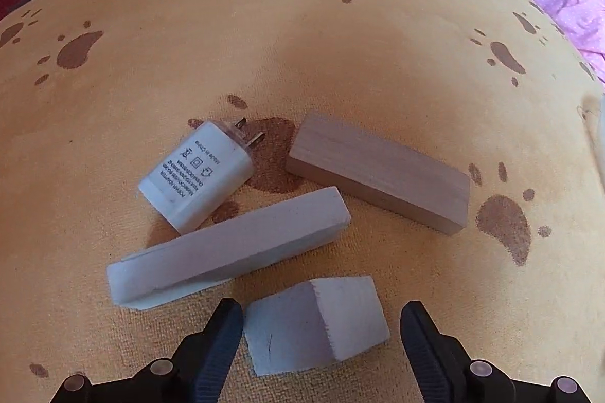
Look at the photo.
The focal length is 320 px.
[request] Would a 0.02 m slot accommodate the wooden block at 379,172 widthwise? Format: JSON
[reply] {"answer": false}
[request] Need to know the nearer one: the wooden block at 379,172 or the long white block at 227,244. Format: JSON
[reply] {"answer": "long white block"}
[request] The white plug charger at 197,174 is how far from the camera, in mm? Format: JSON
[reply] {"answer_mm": 118}
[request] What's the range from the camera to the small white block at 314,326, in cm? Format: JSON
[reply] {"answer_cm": 10.1}
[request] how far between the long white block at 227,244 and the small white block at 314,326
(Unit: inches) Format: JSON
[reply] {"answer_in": 1.6}
